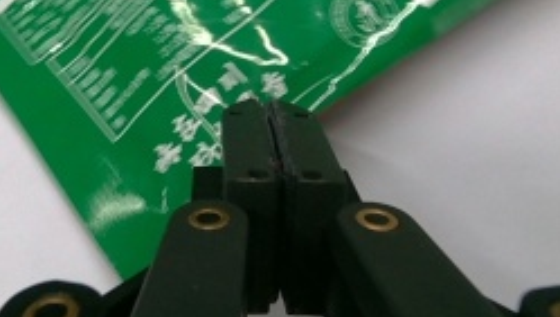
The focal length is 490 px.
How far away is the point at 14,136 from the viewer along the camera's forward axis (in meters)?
0.138

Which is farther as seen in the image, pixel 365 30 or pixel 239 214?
pixel 365 30

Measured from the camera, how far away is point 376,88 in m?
0.138

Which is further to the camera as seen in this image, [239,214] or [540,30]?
[540,30]

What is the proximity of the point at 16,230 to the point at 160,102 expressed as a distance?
56 millimetres

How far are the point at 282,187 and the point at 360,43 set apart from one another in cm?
5.7

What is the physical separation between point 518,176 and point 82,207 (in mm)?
105

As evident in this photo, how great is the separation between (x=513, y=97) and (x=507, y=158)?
0.059 feet

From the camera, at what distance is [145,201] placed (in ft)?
0.340

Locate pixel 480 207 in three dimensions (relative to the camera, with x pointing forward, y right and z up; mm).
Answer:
(124, 47, -11)

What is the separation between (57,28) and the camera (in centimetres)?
13.5

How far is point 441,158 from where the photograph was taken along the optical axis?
0.129 m

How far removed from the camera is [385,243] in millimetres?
68

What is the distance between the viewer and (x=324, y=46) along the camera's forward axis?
0.115m

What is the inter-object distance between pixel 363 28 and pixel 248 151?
60mm

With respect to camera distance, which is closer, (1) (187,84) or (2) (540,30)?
(1) (187,84)

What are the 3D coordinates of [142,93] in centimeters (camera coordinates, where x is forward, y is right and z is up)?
(11.6, -3.4, 1.6)

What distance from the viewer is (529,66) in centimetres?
13.9

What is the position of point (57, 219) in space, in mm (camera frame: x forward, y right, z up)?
(127, -60, -16)

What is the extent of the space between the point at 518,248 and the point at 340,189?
65 millimetres

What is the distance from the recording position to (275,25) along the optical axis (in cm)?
11.9

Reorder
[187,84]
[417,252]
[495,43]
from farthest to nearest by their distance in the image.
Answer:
[495,43]
[187,84]
[417,252]

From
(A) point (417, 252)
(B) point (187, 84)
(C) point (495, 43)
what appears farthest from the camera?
(C) point (495, 43)
